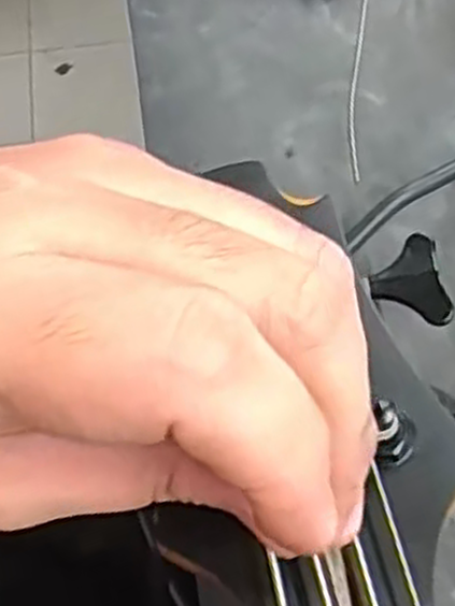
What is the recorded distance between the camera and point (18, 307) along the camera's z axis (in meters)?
0.134

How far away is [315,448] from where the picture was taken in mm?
142

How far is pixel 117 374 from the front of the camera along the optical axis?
0.127 meters

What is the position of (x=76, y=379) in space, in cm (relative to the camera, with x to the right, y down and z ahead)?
(-2.2, 1.1, 12.9)

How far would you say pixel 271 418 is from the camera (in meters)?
0.133

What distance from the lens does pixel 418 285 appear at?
267 mm

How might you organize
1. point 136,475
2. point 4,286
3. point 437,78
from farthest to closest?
point 437,78
point 136,475
point 4,286

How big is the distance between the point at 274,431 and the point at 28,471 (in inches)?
2.46

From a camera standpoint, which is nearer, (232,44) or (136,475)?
(136,475)

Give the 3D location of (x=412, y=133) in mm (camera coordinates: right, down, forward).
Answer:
(73, -67, 331)

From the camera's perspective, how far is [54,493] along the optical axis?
0.179 metres

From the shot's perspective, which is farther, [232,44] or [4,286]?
[232,44]

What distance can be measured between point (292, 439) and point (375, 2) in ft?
0.898

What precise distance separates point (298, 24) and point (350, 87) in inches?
1.60

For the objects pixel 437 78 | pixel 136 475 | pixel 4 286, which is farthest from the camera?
pixel 437 78

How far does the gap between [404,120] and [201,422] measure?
0.235 metres

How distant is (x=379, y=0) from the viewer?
0.359m

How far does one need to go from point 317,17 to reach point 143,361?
0.883 feet

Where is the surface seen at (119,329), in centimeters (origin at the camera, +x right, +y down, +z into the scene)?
(-1.6, 0.4, 12.8)

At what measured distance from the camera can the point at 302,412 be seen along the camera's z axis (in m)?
0.140

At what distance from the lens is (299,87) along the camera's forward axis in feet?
1.119

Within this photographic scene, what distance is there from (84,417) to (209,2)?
0.274 m

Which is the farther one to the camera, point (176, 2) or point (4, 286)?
point (176, 2)
